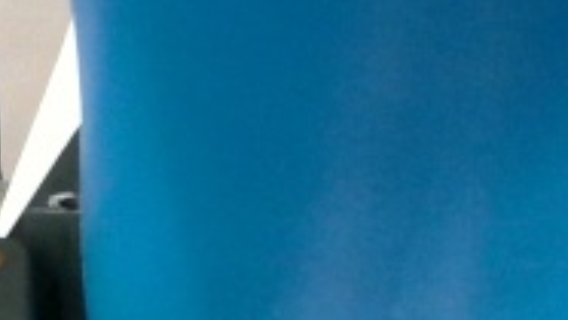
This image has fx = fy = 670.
Does the spot at column 83, row 205 sit beyond the 3 centimetres mark from the camera?
yep
Please report the distance between the lens and the spot at column 407, row 266. Answer in cm.
5.5
How far apart, point to point, are the spot at column 331, row 65 and the spot at column 108, row 294 (cm)?
3.8
